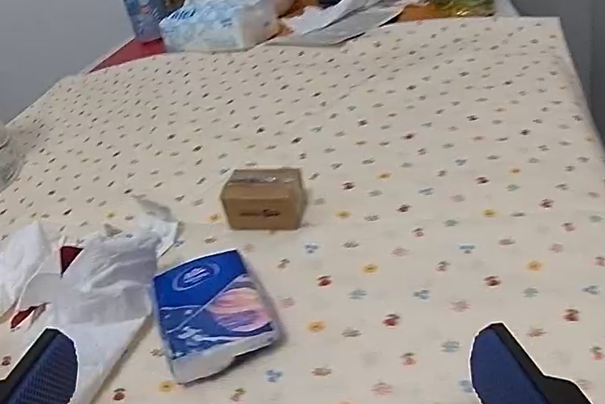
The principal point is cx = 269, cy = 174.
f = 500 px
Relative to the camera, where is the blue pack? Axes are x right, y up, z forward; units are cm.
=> (-2.7, -6.0, 23.2)
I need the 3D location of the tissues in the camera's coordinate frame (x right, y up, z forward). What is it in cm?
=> (-8.7, -4.8, 24.1)
